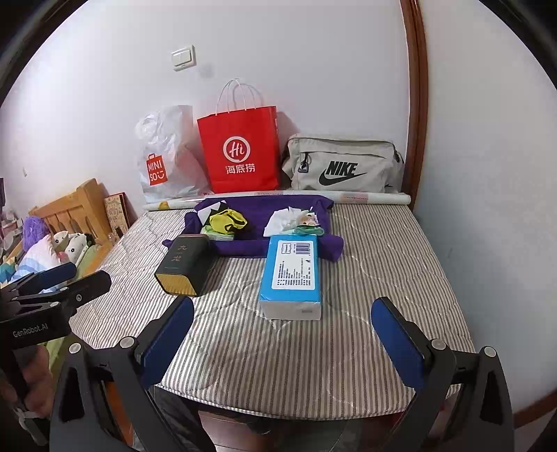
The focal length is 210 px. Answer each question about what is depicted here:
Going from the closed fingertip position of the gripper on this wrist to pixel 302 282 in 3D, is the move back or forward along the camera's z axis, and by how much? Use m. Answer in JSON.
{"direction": "forward", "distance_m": 0.188}

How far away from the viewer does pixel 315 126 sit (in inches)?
25.89

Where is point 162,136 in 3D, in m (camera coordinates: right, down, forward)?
(-0.380, -0.317, 0.544)

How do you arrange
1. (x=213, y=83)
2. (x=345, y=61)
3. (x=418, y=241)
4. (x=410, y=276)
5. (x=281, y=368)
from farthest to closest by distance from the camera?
(x=213, y=83)
(x=345, y=61)
(x=418, y=241)
(x=410, y=276)
(x=281, y=368)

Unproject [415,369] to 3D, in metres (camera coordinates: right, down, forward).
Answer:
(0.052, 0.052, 0.060)

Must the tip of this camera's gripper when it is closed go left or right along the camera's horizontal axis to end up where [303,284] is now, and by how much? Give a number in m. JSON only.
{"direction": "right", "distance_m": 0.029}

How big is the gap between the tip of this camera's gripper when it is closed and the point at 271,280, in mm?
200

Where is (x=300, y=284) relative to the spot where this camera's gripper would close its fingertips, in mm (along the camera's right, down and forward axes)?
(26, 35, 184)

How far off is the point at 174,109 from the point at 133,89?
324mm

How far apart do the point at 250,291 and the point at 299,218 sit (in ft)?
0.654

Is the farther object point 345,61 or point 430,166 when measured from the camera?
point 430,166

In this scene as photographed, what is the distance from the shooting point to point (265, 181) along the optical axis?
0.664 meters

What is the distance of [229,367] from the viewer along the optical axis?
269 millimetres

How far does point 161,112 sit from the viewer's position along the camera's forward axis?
511 millimetres

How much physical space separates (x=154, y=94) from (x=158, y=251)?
614 millimetres

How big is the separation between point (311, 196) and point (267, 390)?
479 mm

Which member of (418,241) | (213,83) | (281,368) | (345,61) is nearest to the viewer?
(281,368)

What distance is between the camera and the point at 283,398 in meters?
0.229

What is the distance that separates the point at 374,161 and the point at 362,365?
0.539m

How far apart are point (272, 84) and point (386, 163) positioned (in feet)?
1.464

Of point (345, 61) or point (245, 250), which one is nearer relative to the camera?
point (245, 250)

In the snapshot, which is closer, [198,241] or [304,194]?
[198,241]

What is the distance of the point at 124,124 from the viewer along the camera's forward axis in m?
0.635

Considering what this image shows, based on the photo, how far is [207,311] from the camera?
35.2 centimetres

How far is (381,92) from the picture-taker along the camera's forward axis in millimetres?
553

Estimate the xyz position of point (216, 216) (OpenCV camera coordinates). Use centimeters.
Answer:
(-14.7, -4.4, 45.2)

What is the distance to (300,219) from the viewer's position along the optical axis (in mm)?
480
